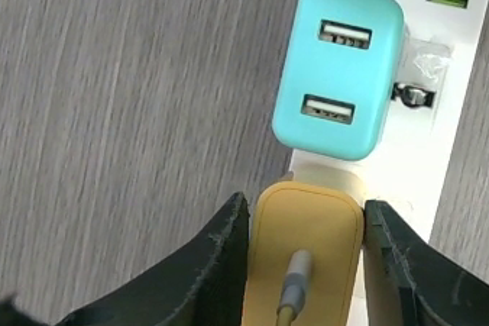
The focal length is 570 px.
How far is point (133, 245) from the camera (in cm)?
22.6
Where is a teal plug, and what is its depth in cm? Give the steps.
Pixel: (346, 35)
Edge pixels: (285, 60), (392, 84)
Span in pixels = sqrt((392 - 285)^2 + (84 - 60)^2) = 110 px
True span: about 2.6 cm
Depth = focal length * true span / span in pixels = 570 * 2.6 / 110 = 13.5 cm
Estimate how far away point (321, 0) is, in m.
0.134
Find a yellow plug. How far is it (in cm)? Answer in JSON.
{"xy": [301, 215], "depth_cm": 13.9}
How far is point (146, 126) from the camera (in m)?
0.223
